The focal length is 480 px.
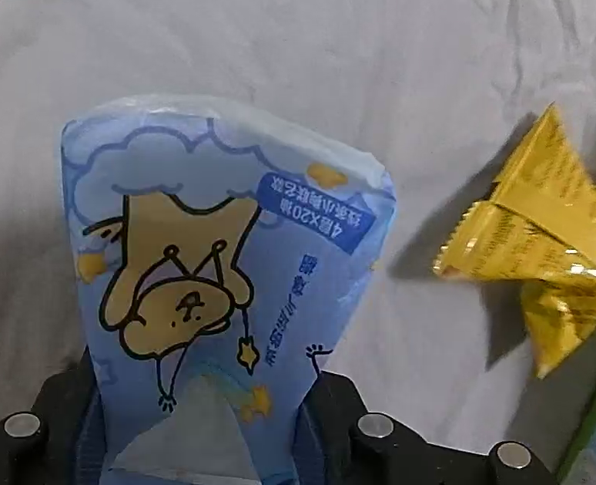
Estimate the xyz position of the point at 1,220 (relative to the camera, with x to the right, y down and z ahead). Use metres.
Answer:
(-0.133, -0.008, 0.185)

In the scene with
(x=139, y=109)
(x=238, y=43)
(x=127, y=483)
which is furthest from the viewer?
(x=238, y=43)

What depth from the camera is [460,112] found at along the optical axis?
0.18 meters

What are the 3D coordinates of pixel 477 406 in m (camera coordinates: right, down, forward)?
(0.085, 0.074, 0.198)

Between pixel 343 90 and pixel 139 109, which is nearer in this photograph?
pixel 139 109

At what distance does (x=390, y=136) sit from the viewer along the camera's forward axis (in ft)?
0.60

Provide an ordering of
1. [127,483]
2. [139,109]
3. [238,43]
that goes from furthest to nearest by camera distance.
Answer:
[238,43]
[127,483]
[139,109]

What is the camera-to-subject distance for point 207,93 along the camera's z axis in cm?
18.1

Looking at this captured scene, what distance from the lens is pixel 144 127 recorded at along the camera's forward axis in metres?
0.07

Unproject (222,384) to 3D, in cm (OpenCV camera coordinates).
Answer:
(-1.4, 2.9, 9.2)

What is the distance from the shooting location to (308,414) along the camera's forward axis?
91 mm

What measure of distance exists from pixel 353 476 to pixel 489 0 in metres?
0.19

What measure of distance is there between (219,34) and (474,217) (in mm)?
120

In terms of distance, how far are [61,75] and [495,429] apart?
25.5cm

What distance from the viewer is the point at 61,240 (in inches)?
7.34

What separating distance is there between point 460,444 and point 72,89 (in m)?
0.24

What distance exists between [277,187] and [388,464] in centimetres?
5.2

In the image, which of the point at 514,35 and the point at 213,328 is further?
the point at 514,35

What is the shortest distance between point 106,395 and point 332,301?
0.163 ft

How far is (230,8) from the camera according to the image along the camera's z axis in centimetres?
17.7

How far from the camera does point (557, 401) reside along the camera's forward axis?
0.20 m

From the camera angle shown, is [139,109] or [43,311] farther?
[43,311]

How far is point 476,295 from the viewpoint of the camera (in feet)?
0.63
